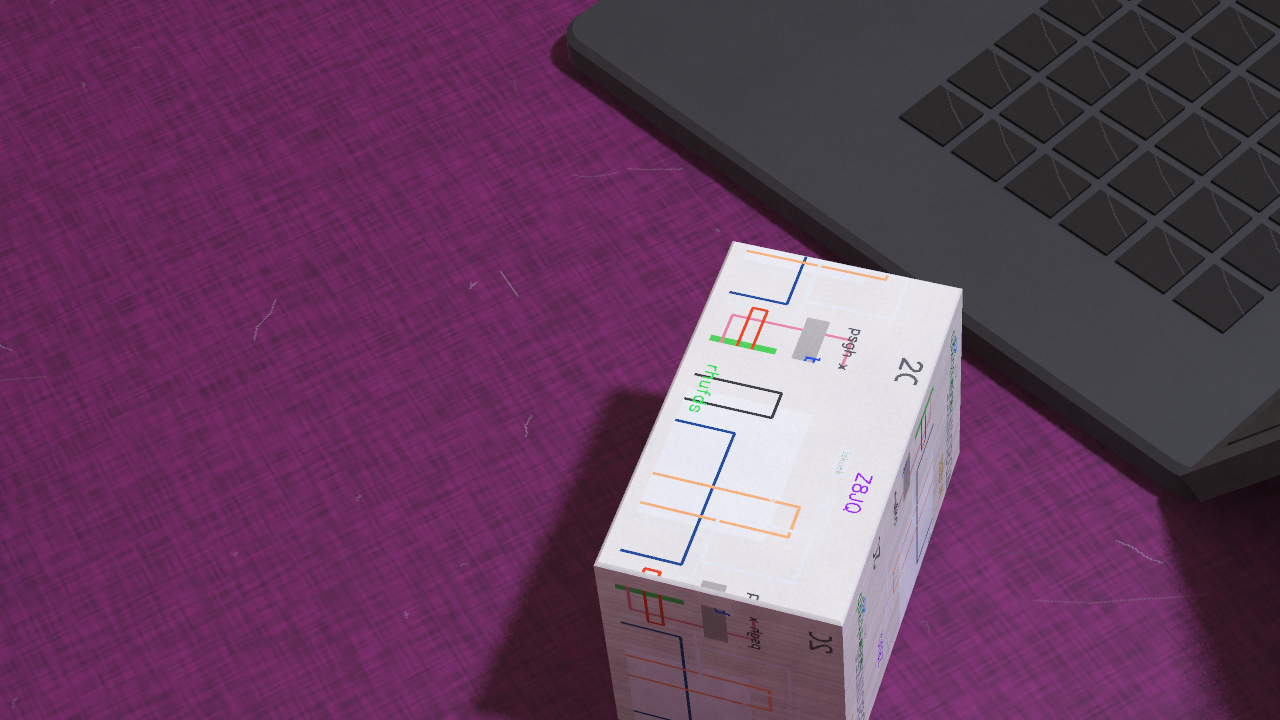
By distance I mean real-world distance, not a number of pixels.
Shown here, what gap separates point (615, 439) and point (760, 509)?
10.3cm

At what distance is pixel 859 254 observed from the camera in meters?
0.712

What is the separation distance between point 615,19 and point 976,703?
239 mm

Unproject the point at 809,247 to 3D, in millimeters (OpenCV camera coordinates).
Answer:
(45, -30, 726)

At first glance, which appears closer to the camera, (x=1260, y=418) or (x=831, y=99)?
(x=1260, y=418)

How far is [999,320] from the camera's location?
69.0 cm

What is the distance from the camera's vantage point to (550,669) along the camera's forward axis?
2.127ft

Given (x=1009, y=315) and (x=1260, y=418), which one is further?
(x=1009, y=315)

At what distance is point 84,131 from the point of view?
2.544ft

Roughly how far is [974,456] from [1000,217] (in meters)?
0.071

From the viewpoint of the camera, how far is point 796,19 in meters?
0.764

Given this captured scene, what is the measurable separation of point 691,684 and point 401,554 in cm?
9.6

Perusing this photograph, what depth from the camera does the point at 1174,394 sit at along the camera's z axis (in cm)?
67.0

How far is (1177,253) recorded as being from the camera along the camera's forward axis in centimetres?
69.8

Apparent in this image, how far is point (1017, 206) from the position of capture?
0.714 metres

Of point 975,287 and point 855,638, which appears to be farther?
point 975,287

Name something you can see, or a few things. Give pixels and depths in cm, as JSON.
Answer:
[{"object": "box", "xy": [784, 494], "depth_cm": 59.6}]

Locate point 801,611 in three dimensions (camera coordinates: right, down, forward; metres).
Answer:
(0.034, 0.053, 0.576)
